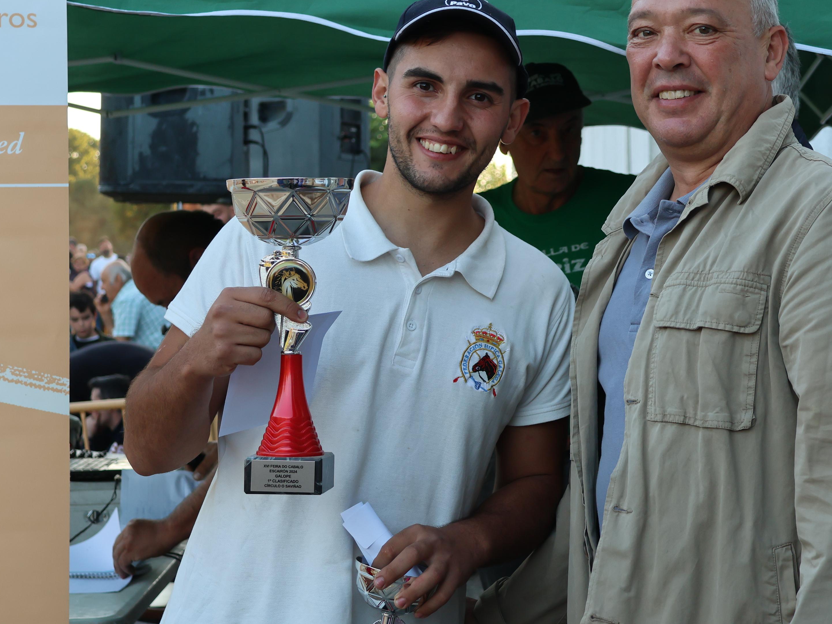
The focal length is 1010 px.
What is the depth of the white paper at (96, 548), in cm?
336.5
